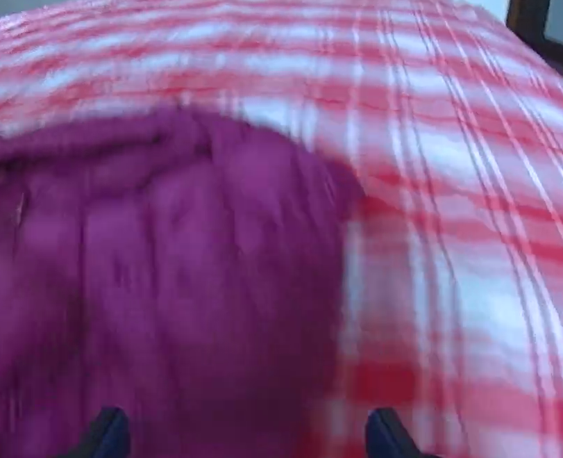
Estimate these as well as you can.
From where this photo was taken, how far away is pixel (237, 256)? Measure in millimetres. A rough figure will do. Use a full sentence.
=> The picture puts pixel (237, 256) at a depth of 221mm.
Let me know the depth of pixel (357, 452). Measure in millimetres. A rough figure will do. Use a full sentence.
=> The camera is separated from pixel (357, 452) by 165mm.
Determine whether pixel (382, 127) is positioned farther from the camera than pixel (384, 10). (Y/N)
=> N
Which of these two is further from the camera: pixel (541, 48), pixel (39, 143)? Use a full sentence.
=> Ranking pixel (541, 48) and pixel (39, 143) by depth, the farther comes out as pixel (541, 48).
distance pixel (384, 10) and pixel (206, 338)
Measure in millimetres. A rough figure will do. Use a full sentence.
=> In the real scene, pixel (384, 10) and pixel (206, 338) are separated by 821mm, point to point.
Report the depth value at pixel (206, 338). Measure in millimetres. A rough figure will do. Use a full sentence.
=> In camera coordinates, pixel (206, 338) has a depth of 184mm.
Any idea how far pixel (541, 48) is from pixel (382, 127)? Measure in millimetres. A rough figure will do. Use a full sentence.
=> distance from pixel (541, 48) to pixel (382, 127) is roughly 4031mm
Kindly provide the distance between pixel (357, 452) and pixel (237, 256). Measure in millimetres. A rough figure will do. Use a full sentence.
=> From pixel (357, 452) to pixel (237, 256) it is 115mm.
